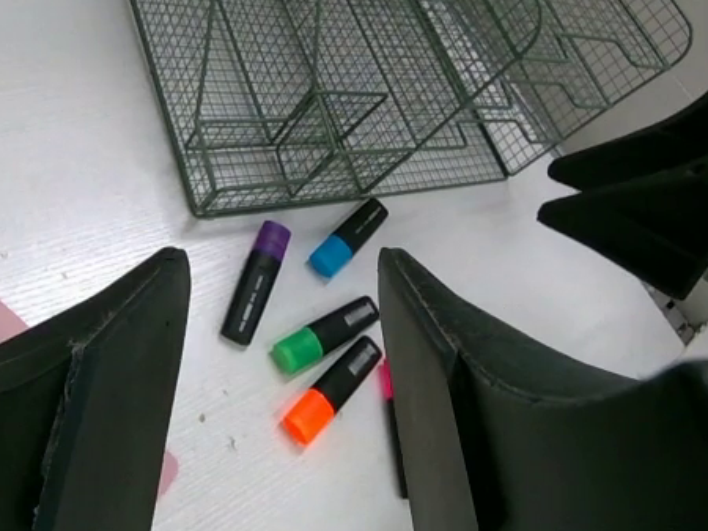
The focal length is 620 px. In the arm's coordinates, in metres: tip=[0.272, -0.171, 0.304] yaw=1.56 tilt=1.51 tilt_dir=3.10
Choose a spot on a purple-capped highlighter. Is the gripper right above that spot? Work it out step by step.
Purple-capped highlighter: pixel (255, 285)
Going straight down, the gripper lands at: (76, 476)
Offset right in the image ≈ 0.101 m
Offset up in the image ≈ 0.140 m
Image right, in the arm's axes = (cos(yaw), sin(yaw)) = (cos(1.56), sin(1.56)) = (0.011, 1.000)
Image up, in the arm's axes = (-sin(yaw), cos(yaw)) = (-1.000, 0.011)
Move = offset right * image right + offset up * image up = 0.101 * (0.011, 1.000) + 0.140 * (-1.000, 0.011) = (-0.139, 0.103) m
New position = tip + move = (0.272, -0.171) + (-0.139, 0.103) = (0.133, -0.068) m
Distance to move = sqrt((-0.139)^2 + 0.103^2) = 0.173 m
Lined up (within 0.02 m)? 0.173 >= 0.02, so no
